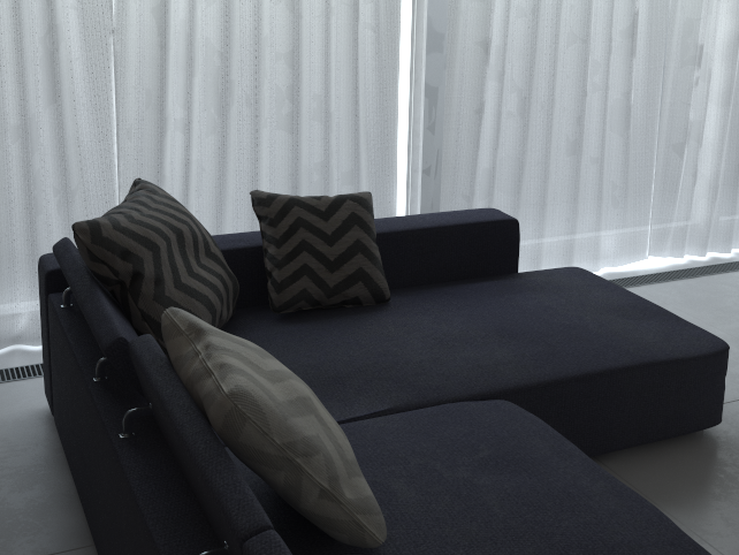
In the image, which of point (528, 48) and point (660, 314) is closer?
point (660, 314)

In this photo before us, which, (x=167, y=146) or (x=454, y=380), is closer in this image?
(x=454, y=380)

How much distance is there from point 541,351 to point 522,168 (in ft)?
4.86

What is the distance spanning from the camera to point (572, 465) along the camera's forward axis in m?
2.37

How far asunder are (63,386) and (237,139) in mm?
1330

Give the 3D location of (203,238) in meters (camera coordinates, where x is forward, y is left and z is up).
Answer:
(2.95, 0.48, 0.11)

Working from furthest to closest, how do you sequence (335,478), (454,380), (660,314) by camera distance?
(660,314), (454,380), (335,478)

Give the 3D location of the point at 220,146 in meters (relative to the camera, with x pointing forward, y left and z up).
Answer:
(3.74, 0.55, 0.48)

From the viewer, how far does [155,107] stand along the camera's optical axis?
11.8ft

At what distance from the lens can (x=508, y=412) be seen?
8.64ft

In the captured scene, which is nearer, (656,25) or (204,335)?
(204,335)

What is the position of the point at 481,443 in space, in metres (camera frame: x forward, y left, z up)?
(2.43, -0.26, -0.39)

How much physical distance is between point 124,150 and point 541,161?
1.75 m

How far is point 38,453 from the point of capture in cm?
300

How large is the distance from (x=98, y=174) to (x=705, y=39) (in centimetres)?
275

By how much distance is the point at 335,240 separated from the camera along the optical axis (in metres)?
3.21

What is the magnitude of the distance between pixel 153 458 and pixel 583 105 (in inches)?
110

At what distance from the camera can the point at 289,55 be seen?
374 centimetres

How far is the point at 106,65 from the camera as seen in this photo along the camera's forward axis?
3505 mm

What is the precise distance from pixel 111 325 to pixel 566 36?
8.64 feet

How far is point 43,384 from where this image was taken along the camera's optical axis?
344 cm

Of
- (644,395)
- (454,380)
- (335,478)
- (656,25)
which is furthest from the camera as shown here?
(656,25)

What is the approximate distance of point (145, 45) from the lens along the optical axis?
356cm
